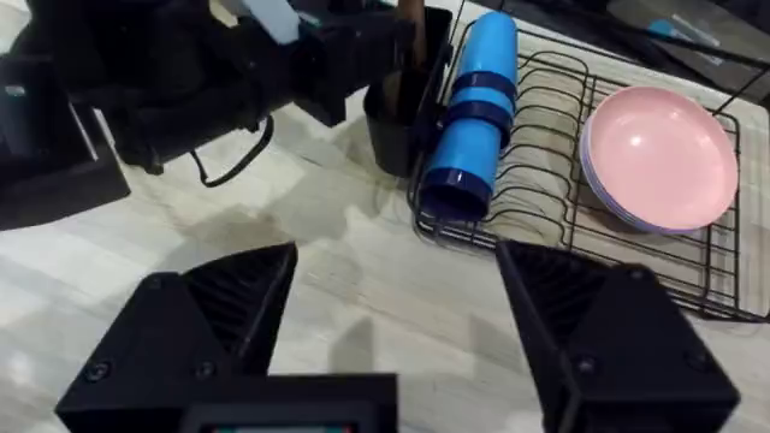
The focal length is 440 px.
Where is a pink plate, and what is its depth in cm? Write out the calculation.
Position in the image: (662, 158)
Endpoints: (597, 108), (721, 214)
Apparent size = √((721 - 597)² + (214 - 108)²) = 163 px
Real size ≈ 17.6 cm
Distance = focal length × real size / apparent size = 440 × 17.6 / 163 = 47.5 cm
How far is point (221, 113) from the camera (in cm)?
25.9
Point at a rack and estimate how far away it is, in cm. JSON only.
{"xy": [566, 209], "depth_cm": 52.2}
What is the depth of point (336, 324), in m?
0.465
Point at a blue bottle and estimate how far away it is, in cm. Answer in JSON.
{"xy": [472, 110], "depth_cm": 45.9}
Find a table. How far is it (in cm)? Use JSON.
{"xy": [326, 277], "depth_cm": 48.0}
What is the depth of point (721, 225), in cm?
53.0
